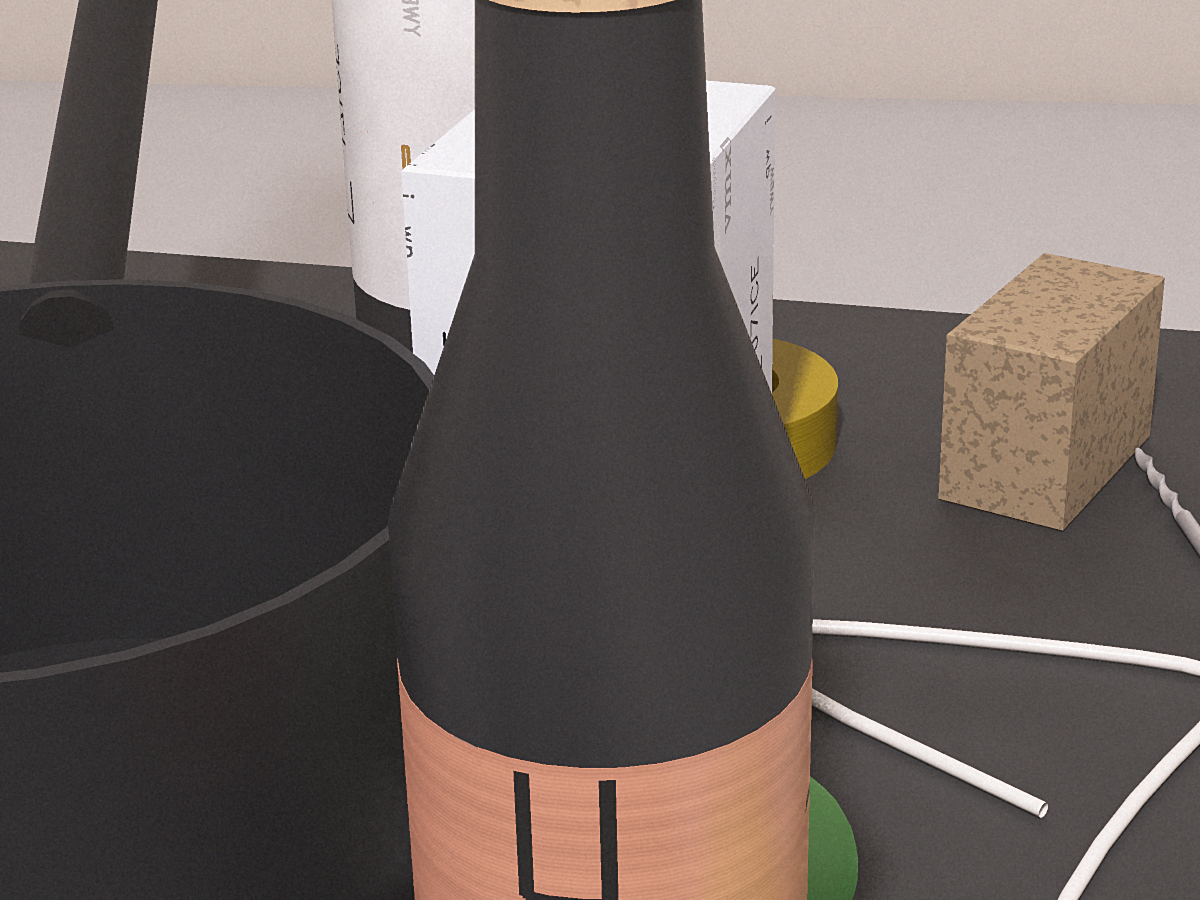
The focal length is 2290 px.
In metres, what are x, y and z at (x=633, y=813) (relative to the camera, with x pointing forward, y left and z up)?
(0.310, -0.005, -0.049)

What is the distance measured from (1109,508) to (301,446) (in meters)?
0.22

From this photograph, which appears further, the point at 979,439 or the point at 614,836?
the point at 979,439

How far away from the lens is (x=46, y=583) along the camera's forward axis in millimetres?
543

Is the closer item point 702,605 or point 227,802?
point 702,605

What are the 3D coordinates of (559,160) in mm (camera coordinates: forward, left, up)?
(284, 5, 36)

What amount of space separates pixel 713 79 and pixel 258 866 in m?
2.96

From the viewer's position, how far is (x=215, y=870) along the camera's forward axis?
398 mm

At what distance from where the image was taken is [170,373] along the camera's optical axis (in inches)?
20.51

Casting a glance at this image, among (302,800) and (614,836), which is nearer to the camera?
(614,836)

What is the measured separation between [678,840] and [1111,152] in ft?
9.36

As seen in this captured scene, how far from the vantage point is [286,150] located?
10.275 ft

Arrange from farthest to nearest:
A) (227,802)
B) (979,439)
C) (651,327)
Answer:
(979,439) → (227,802) → (651,327)

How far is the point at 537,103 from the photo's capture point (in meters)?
0.28

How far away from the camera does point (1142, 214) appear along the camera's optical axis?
284.6 centimetres

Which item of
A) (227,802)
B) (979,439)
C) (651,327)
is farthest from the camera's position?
(979,439)

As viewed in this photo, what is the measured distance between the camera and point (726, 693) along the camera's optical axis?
307 mm

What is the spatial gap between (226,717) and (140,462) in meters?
0.16

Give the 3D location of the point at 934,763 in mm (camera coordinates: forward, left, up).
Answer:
(502, -73, -69)

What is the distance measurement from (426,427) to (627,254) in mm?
40

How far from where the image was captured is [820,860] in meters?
0.43

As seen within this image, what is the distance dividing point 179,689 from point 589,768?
0.327ft

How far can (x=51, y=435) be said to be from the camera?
1.731 ft
